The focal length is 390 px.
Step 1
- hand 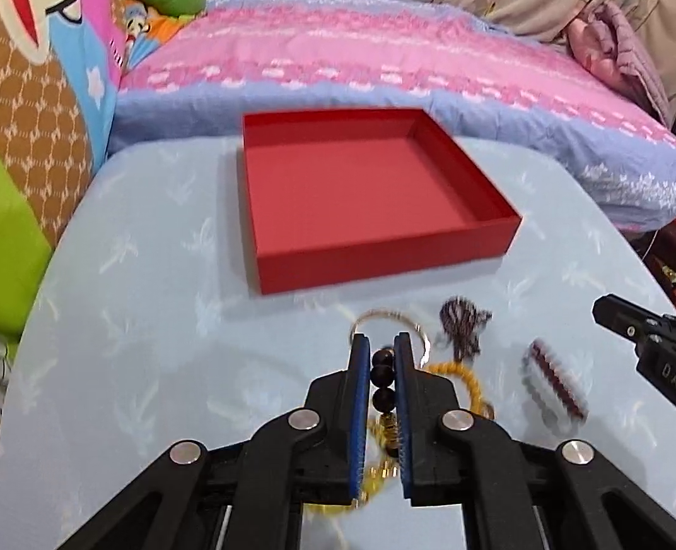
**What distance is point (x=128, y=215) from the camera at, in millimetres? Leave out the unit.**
373

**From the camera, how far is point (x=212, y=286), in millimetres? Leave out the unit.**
322

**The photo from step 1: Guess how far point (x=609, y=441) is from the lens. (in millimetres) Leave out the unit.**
236

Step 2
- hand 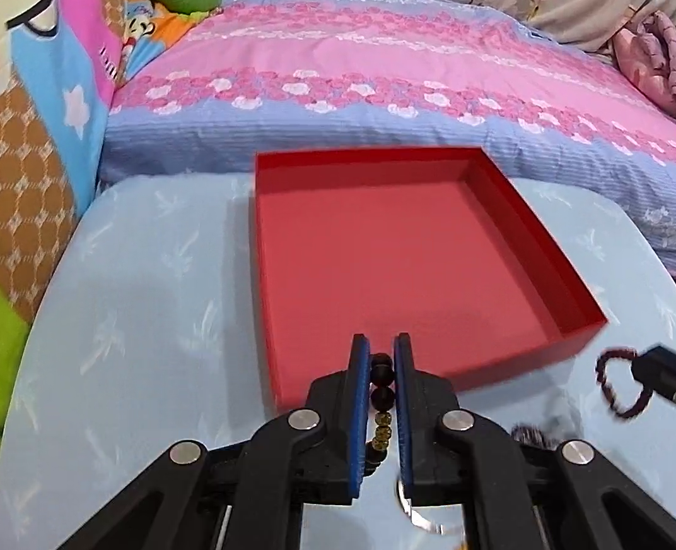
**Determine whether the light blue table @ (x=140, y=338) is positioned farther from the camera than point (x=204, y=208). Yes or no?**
no

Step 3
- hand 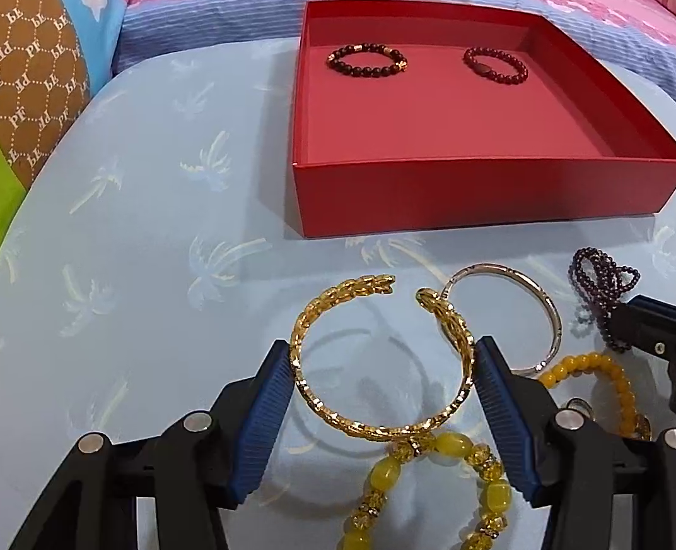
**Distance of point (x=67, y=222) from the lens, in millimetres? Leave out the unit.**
213

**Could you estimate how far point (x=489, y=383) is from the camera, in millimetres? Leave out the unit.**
94

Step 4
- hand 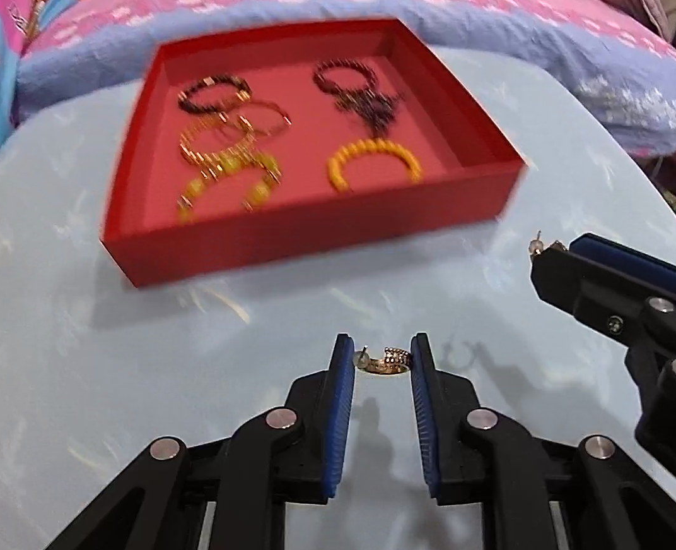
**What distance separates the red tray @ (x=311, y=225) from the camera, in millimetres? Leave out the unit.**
204

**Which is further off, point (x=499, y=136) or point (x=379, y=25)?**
point (x=379, y=25)

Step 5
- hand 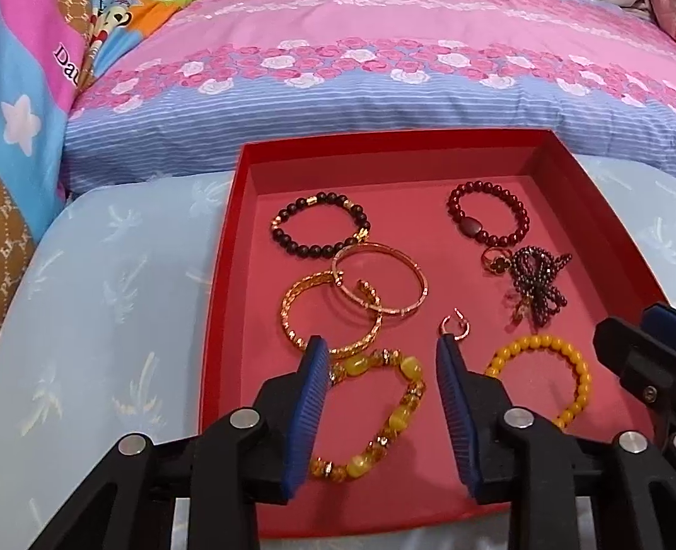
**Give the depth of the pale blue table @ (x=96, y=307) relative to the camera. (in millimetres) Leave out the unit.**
245

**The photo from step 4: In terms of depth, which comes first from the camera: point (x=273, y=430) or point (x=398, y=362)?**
point (x=273, y=430)

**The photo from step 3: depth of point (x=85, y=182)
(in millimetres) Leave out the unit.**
234

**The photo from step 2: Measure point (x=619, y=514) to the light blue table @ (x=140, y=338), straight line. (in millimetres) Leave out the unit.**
303

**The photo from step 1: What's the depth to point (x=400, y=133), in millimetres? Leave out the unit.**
491

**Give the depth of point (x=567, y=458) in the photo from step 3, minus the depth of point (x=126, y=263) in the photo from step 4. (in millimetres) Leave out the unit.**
-130

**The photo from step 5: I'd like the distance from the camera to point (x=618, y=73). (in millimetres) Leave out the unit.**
383

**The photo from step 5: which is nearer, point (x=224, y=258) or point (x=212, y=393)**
point (x=212, y=393)

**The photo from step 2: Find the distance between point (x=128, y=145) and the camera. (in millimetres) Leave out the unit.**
417

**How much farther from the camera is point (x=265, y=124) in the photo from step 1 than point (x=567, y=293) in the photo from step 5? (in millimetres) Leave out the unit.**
224

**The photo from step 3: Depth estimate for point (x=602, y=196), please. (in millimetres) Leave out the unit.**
182

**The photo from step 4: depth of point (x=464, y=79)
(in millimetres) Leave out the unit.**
348

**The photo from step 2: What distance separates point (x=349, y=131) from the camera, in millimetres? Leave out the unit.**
431

